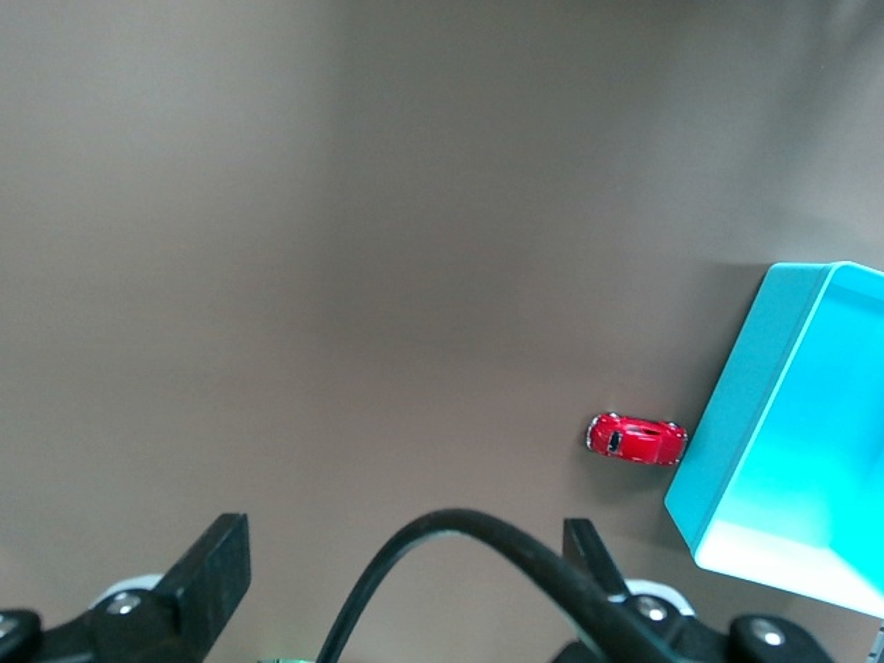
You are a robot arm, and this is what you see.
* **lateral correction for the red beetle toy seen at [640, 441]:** right
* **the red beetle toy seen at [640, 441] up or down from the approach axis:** down
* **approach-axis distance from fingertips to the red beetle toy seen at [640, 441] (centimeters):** 36.2
